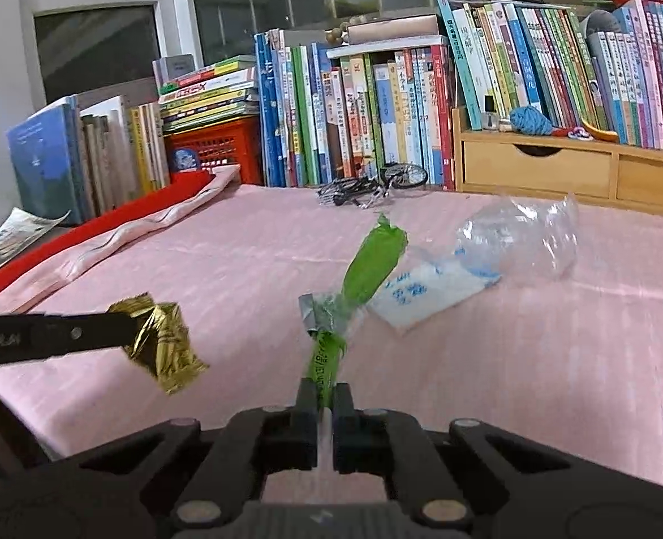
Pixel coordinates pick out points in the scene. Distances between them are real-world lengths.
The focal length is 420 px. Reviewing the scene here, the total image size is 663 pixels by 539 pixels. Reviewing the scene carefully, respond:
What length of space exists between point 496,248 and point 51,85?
0.95m

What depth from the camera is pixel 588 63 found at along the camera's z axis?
518mm

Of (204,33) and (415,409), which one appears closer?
(415,409)

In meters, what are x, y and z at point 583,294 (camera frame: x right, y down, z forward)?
(0.220, 0.019, 0.322)

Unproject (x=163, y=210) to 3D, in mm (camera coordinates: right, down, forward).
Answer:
(-296, -107, 704)

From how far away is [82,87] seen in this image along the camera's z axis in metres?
0.82

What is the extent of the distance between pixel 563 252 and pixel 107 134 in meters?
0.77

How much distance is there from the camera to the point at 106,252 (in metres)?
0.55

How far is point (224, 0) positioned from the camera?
0.97 m

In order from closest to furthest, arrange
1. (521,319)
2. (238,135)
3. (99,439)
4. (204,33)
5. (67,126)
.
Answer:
(99,439) → (521,319) → (67,126) → (238,135) → (204,33)

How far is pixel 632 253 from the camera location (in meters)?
0.38

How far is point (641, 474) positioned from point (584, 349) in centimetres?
11.4

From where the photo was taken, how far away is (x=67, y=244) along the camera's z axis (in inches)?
21.54

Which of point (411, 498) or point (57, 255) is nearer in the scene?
point (411, 498)

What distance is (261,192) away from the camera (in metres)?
0.76

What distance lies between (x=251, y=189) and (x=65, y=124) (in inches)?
14.55

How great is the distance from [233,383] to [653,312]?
0.34 m

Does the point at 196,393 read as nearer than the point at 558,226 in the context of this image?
Yes

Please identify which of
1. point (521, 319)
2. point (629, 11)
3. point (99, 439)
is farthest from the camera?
point (629, 11)

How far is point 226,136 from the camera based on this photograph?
77.8 cm

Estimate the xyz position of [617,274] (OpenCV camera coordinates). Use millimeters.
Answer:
(278, 1, 343)

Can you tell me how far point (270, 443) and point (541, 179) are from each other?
618 millimetres

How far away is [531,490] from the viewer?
0.06m
